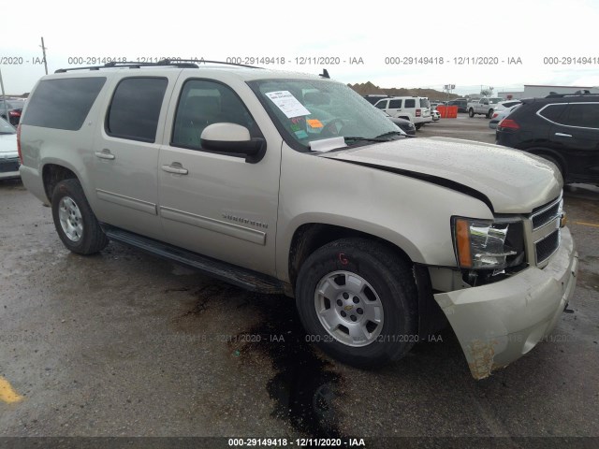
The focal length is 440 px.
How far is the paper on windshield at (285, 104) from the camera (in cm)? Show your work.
Edges: (264, 93), (310, 114)
Real span ≈ 34.5 cm
Span in pixels = √((310 - 264)² + (114 - 93)²) = 51 px
Distance = focal length × real span / span in pixels = 440 × 34.5 / 51 = 297.6 cm
